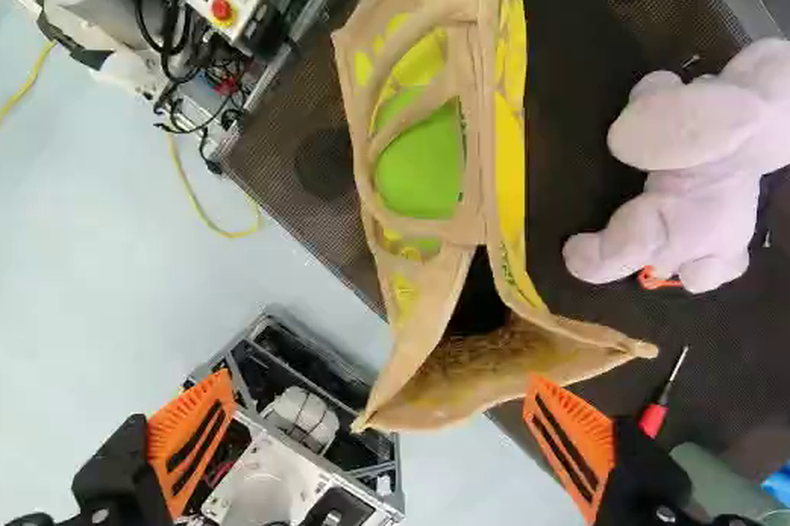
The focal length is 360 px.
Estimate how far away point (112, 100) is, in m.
1.070
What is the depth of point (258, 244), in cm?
117.9
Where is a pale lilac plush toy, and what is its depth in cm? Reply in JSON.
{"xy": [704, 137], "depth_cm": 35.6}
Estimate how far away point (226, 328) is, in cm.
125.7
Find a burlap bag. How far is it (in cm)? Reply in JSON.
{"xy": [458, 53], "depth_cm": 24.7}
